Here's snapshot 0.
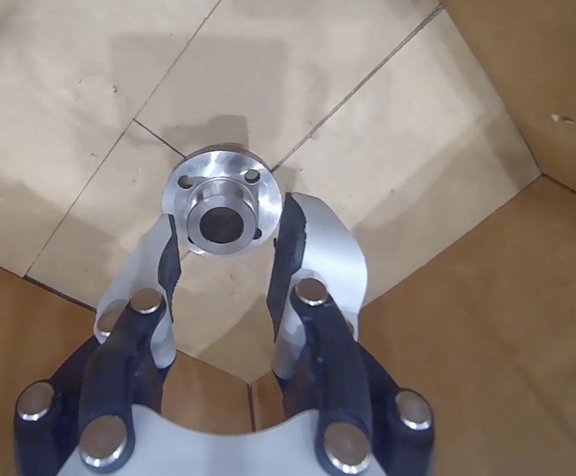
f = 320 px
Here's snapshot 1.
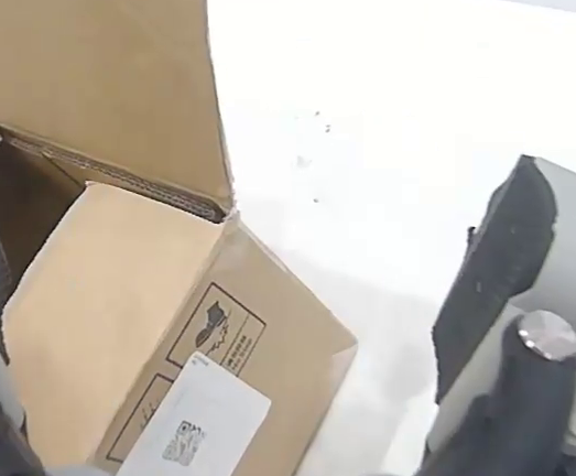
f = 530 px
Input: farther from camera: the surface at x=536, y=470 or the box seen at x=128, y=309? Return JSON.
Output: {"estimate": "box seen at x=128, y=309"}
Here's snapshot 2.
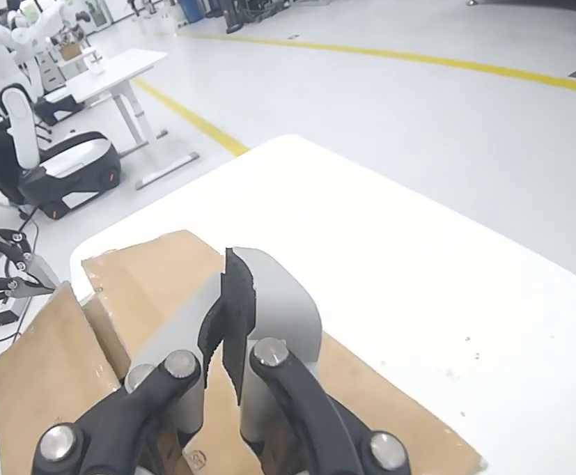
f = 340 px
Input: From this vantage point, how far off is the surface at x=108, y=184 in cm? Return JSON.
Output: {"estimate_cm": 206.2}
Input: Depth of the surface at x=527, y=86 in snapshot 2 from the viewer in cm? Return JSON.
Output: {"estimate_cm": 198.4}
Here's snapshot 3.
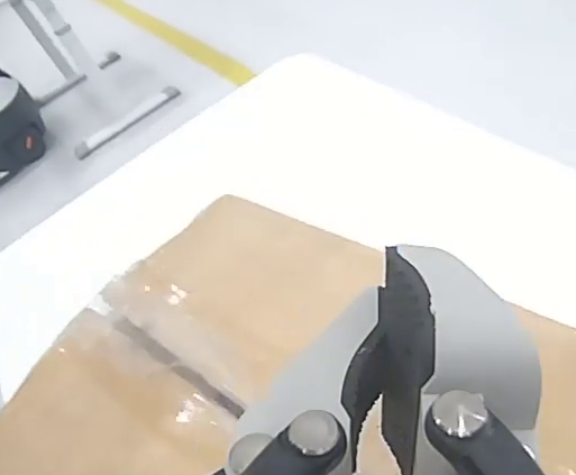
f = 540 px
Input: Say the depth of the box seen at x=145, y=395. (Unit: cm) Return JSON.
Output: {"estimate_cm": 31.5}
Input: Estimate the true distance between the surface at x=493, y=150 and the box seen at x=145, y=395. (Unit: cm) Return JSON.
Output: {"estimate_cm": 43.1}
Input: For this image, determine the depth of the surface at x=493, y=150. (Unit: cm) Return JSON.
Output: {"estimate_cm": 56.7}
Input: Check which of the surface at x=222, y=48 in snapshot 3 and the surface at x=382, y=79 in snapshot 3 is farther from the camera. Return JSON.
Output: {"estimate": "surface at x=222, y=48 in snapshot 3"}
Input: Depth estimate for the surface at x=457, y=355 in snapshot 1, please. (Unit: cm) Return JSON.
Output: {"estimate_cm": 9.4}
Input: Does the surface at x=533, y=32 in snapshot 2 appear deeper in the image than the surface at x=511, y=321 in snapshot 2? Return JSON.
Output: {"estimate": true}
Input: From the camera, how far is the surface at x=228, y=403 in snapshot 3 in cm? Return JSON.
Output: {"estimate_cm": 28.7}
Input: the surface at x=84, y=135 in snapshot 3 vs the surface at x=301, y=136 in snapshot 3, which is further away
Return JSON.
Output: {"estimate": "surface at x=84, y=135 in snapshot 3"}
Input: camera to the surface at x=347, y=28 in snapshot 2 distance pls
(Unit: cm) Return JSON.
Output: {"estimate_cm": 343.4}
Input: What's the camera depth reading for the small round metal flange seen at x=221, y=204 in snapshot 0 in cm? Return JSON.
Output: {"estimate_cm": 12.2}
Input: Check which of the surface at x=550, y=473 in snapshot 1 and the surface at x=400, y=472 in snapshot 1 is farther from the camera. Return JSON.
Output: {"estimate": "surface at x=400, y=472 in snapshot 1"}
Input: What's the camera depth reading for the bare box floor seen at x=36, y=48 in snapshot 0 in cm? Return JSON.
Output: {"estimate_cm": 9.8}
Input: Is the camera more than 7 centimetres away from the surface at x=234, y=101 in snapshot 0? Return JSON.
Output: {"estimate": true}
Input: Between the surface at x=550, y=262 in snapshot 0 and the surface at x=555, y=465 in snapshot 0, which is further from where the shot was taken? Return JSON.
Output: {"estimate": "surface at x=550, y=262 in snapshot 0"}
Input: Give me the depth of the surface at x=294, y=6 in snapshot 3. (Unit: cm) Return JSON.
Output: {"estimate_cm": 248.6}
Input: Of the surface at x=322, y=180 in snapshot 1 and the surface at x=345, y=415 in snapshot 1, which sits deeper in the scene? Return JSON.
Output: {"estimate": "surface at x=322, y=180 in snapshot 1"}
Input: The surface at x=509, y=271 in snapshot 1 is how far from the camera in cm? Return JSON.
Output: {"estimate_cm": 9.0}
